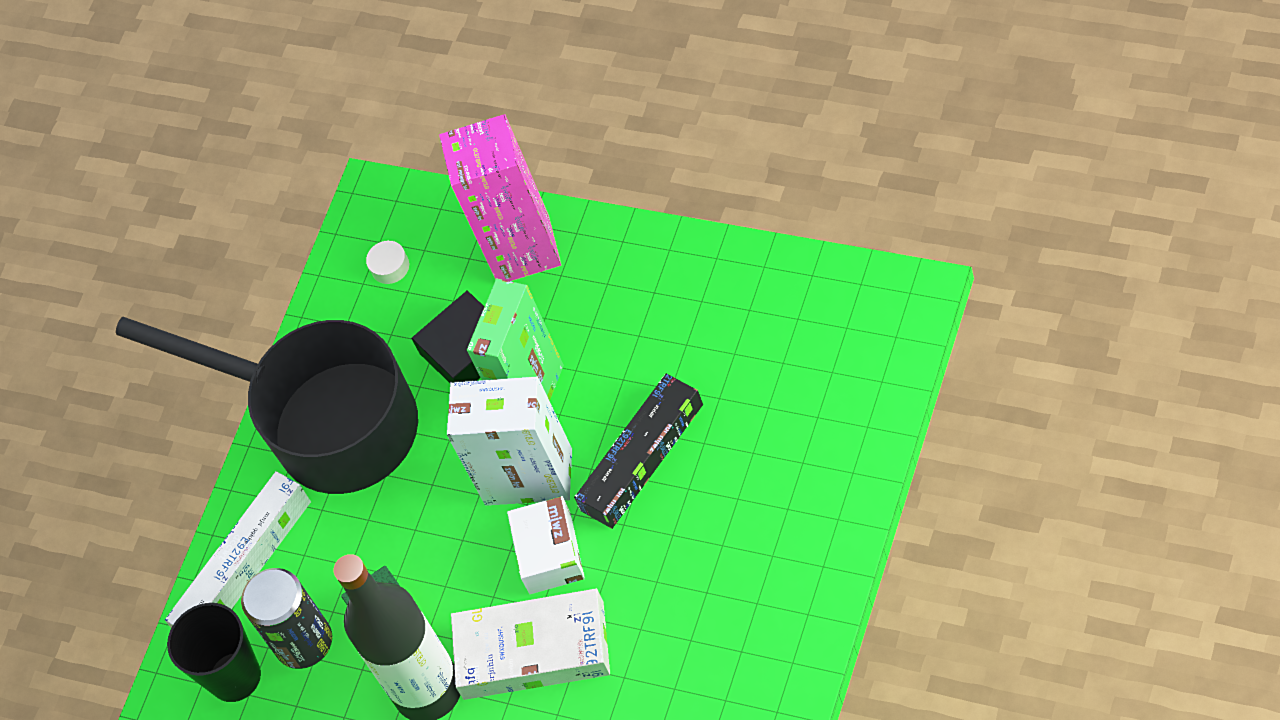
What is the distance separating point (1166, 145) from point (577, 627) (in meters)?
1.61

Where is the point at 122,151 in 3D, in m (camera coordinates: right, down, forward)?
(-0.806, -0.325, 4.945)

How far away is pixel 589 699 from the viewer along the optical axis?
3.32 meters

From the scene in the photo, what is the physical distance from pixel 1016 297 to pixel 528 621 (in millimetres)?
1382

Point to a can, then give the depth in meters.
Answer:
(286, 618), 3.299 meters

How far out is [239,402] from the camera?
15.342 feet

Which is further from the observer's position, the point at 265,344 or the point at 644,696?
the point at 265,344

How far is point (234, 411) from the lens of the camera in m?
4.67

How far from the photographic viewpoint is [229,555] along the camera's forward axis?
3436 millimetres

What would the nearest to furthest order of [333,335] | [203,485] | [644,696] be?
1. [644,696]
2. [333,335]
3. [203,485]

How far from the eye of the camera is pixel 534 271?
3581mm

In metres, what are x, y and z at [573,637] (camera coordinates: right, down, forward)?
(-0.069, 0.290, 3.315)

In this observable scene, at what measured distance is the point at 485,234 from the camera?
349.8 cm

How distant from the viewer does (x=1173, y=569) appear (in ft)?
13.94

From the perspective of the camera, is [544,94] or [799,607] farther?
[544,94]

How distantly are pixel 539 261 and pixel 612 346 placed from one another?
135mm

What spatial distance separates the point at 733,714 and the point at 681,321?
0.48 metres

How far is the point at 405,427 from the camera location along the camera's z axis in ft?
11.41
